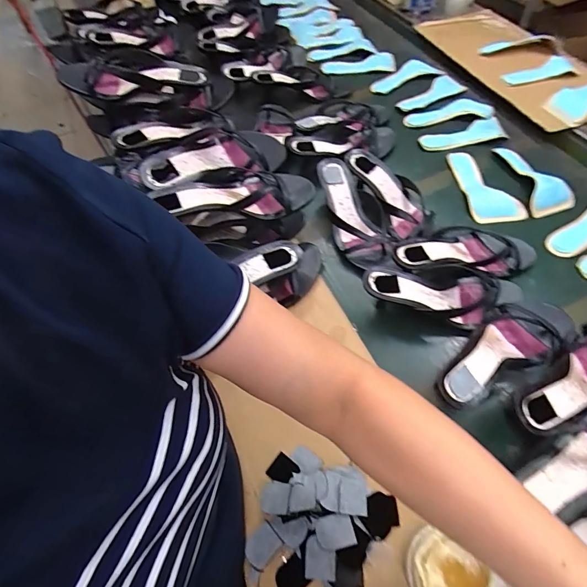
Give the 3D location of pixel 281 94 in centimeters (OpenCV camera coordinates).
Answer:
(-2.9, -48.6, 88.8)

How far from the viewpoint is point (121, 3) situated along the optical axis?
0.97 metres

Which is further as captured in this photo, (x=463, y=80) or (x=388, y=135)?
(x=463, y=80)

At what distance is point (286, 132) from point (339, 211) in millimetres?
291

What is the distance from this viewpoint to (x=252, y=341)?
243 mm

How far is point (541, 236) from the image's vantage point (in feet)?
2.11

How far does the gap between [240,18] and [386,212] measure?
32.63 inches

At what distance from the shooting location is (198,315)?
0.22m

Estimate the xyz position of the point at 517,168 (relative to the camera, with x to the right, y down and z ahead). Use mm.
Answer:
(440, -246, 718)

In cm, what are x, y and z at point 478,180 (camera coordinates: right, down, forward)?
(36.1, -22.2, 71.3)

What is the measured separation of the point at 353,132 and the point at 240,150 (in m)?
0.29

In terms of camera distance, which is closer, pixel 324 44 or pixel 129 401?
pixel 129 401

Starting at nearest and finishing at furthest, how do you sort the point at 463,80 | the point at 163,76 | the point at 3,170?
the point at 3,170, the point at 163,76, the point at 463,80

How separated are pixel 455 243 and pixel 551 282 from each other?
159mm

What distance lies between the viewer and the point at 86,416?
7.20 inches

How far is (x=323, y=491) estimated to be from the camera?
1.335ft

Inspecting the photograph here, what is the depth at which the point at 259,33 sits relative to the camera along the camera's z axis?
3.329 feet

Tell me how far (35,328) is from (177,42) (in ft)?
3.12

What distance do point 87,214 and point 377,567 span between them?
429mm

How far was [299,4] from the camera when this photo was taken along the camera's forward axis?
46.92 inches

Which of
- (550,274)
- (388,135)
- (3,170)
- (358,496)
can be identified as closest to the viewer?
(3,170)

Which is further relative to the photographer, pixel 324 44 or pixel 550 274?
pixel 324 44

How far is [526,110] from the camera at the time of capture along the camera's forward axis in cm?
80.0
